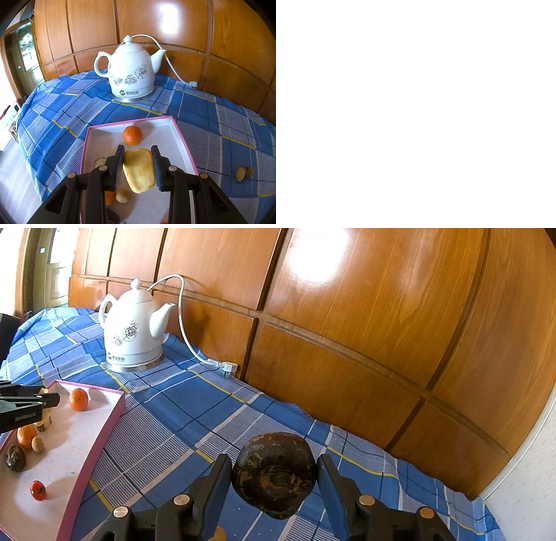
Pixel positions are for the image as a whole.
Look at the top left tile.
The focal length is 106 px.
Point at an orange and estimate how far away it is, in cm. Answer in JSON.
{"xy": [133, 134], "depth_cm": 19.2}
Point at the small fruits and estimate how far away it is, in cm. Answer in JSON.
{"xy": [122, 197], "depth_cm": 12.4}
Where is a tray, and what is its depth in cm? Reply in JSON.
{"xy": [183, 147], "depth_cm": 17.8}
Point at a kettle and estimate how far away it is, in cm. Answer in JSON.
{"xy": [131, 74], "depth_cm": 26.2}
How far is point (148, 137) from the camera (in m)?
0.22
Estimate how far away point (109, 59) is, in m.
0.28
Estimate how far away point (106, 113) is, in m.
0.29
